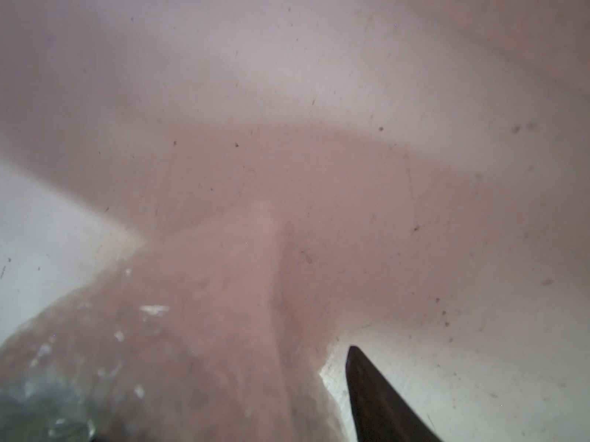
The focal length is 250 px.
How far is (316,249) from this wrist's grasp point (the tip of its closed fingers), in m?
0.05

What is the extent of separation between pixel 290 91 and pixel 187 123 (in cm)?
5.6

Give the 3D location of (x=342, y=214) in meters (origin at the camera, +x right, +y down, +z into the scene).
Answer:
(0.023, -0.003, 0.125)

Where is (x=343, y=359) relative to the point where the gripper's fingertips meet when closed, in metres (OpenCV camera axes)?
(0.034, 0.017, 0.038)

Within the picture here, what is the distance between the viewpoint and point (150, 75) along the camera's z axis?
12.7cm

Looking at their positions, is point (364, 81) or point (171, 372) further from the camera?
point (364, 81)

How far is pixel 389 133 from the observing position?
121 mm

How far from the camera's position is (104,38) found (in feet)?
0.42

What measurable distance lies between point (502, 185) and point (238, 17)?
144 millimetres

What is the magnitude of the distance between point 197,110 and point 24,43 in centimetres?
11.9

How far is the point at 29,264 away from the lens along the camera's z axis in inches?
5.59

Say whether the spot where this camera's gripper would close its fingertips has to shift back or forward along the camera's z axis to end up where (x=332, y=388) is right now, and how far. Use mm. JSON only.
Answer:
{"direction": "forward", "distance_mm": 40}

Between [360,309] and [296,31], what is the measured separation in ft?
0.43

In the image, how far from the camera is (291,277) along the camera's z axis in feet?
0.43

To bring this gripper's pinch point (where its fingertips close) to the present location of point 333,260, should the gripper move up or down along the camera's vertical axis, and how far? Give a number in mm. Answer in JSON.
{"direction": "up", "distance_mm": 32}

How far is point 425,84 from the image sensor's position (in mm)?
118

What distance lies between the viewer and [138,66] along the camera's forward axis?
5.01 inches

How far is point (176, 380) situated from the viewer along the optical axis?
0.08 meters

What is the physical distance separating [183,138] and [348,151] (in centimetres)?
8.6

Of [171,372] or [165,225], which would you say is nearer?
[171,372]

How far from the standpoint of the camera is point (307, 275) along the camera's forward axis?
130 mm

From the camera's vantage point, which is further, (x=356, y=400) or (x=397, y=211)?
(x=397, y=211)

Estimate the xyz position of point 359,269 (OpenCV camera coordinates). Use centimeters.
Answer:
(3.1, 2.3, 12.7)

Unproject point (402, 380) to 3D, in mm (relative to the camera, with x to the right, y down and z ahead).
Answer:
(53, 75, 131)

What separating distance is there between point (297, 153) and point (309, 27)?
5.5 centimetres
